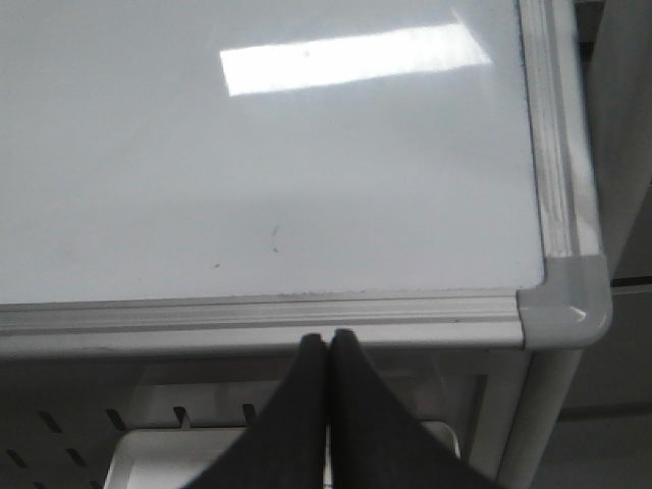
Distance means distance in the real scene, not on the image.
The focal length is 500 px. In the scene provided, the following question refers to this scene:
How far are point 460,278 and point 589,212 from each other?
2.05 inches

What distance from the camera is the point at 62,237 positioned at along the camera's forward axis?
195mm

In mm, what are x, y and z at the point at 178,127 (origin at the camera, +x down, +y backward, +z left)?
(-43, -201, 61)

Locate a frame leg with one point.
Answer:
[536,417]

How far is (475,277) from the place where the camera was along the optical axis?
0.178m

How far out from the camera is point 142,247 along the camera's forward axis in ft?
0.634

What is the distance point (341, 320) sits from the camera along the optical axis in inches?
6.86

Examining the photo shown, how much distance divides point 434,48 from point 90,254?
0.521ft

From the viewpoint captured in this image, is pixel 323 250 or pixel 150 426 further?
pixel 150 426

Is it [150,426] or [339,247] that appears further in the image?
[150,426]

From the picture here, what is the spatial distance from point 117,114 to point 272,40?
70 millimetres

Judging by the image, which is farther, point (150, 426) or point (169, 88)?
point (150, 426)

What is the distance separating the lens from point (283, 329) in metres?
0.177

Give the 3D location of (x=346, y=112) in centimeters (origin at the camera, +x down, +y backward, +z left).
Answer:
(-4.9, -20.0, -0.7)

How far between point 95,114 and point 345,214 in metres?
0.109

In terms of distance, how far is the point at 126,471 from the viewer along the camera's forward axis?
0.983 ft

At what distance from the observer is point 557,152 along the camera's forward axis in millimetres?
187

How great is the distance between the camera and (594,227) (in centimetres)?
17.9
